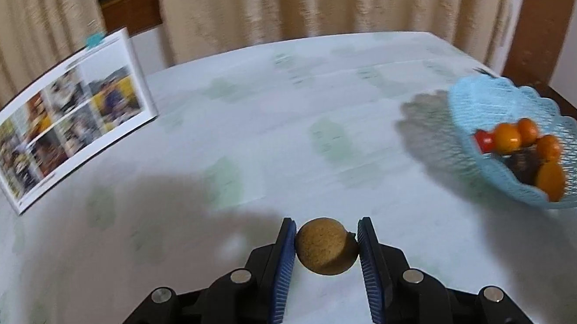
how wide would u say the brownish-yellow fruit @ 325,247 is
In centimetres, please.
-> 2.7 cm.
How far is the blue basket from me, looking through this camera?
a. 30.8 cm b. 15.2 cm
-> a
